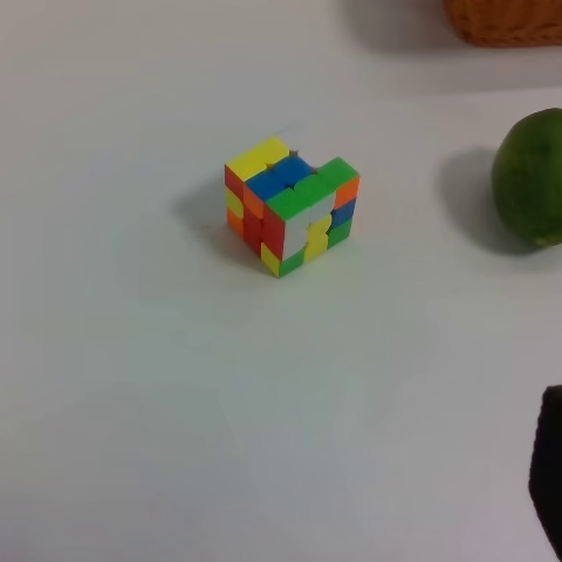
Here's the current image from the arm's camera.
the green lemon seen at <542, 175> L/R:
right
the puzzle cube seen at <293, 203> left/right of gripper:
right
